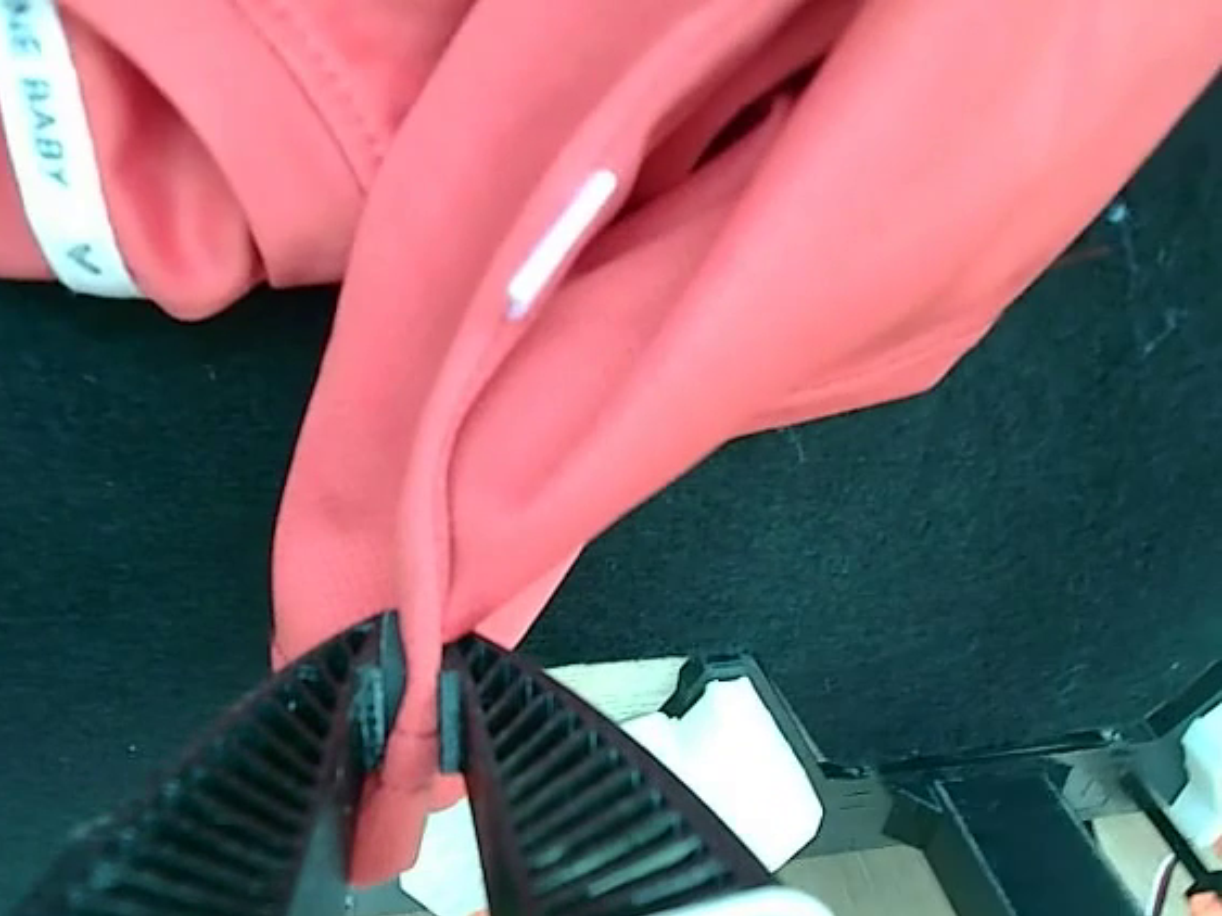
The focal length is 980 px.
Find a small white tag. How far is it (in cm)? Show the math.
Position in the image: (37, 92)
Endpoints: (12, 161), (89, 139)
Size in pixels = √((89 - 12)² + (161 - 139)²) = 80 px
Actual size ≈ 1.1 cm
Depth = focal length × actual size / size in pixels = 980 × 1.1 / 80 = 13.5 cm
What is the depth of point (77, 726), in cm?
22.8
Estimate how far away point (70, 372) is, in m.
0.178
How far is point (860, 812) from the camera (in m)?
0.301
